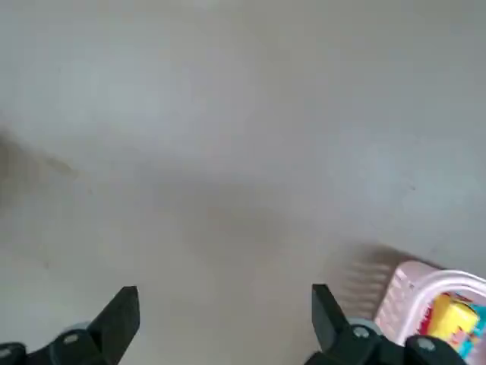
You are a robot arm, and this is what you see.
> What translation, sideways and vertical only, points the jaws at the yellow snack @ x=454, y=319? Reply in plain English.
0.270 metres to the right and 0.138 metres down should do it.
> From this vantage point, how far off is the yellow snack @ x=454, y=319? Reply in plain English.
Roughly 0.364 metres from the viewpoint.
